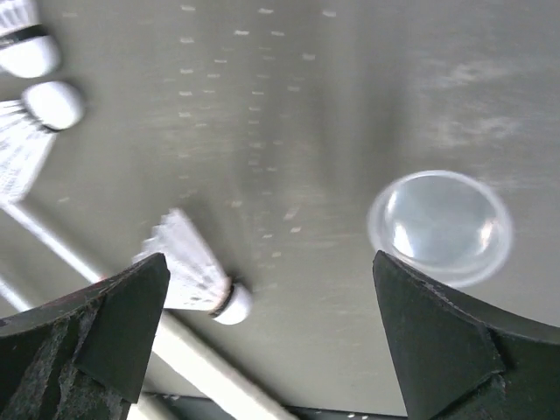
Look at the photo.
Input: To get the long white translucent tube located at 178,346 to the horizontal middle of the wrist-camera image, which way does it need to be moved sideways?
Output: right
Input: Is rightward gripper motion going to take it away from the shuttlecock located at 201,286? True or false?
Output: True.
